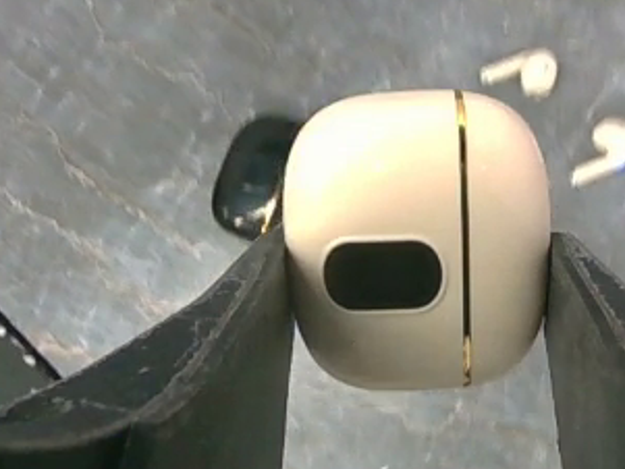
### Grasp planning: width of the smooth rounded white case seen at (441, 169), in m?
0.043

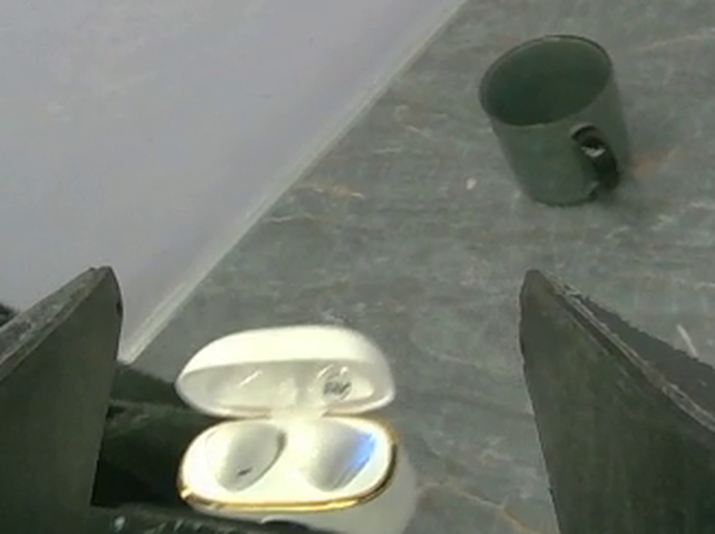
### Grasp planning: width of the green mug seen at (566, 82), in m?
0.084

